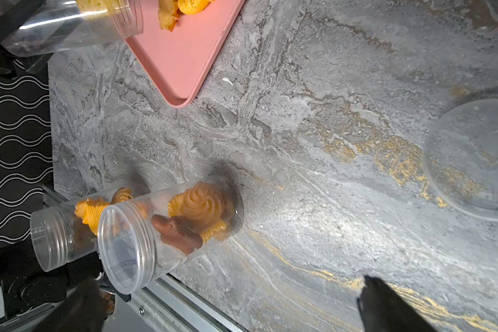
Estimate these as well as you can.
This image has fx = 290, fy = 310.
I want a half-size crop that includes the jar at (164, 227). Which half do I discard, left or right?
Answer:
Right.
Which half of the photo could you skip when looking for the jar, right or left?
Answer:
Right.
